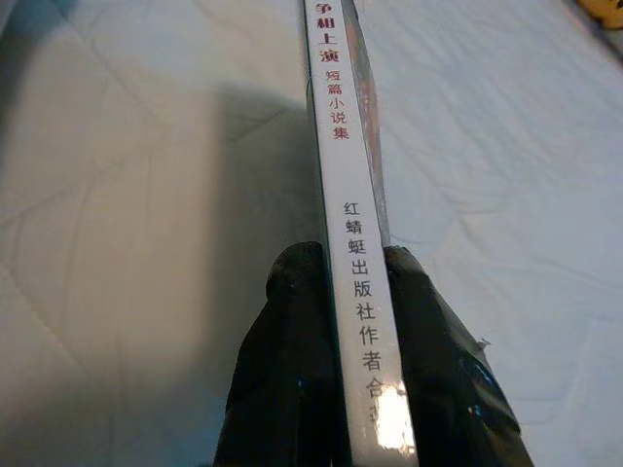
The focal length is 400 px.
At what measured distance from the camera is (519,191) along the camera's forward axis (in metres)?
0.310

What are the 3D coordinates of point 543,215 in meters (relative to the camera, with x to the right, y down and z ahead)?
(0.178, -0.017, 0.309)

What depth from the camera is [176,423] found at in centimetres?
14.6

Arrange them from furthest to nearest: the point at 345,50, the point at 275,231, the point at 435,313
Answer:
the point at 275,231 > the point at 345,50 > the point at 435,313

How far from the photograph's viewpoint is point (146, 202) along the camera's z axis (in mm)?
180

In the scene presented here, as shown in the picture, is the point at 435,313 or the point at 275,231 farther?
the point at 275,231

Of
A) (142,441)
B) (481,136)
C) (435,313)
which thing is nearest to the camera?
(435,313)

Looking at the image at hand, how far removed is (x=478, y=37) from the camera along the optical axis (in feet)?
1.321

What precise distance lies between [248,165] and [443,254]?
130 millimetres

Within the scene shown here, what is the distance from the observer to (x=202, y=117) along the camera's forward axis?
21.3 centimetres

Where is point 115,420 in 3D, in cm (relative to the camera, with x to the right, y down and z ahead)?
(-7.1, 6.5, 14.0)

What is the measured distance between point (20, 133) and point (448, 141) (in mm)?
265

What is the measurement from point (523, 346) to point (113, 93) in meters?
0.272

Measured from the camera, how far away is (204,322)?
0.540 feet

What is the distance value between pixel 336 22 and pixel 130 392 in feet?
0.464

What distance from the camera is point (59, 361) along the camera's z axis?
14.3 centimetres

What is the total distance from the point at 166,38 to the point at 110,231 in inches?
5.12

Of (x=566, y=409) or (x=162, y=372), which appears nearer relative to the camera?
(x=162, y=372)

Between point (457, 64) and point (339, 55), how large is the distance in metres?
0.319

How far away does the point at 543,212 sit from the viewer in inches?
12.21

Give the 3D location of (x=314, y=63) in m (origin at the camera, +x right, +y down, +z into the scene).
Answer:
(0.000, -0.039, 0.089)

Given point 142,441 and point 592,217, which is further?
point 592,217

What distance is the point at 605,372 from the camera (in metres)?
0.264
